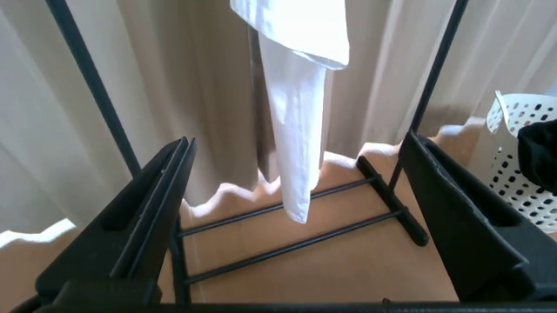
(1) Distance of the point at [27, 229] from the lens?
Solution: 93.9 cm
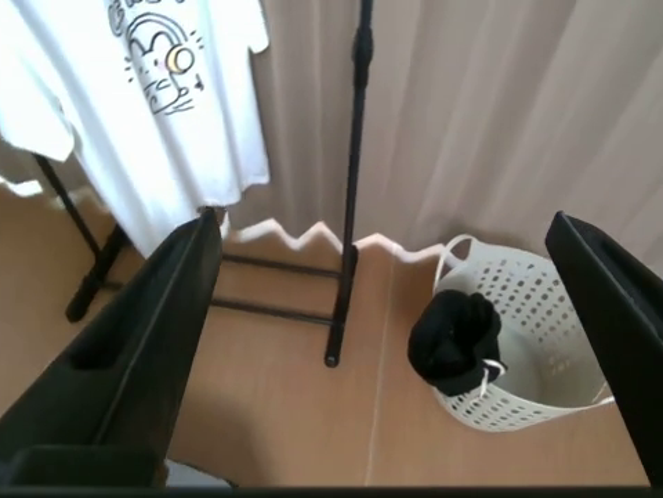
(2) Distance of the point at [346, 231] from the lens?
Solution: 106.4 cm
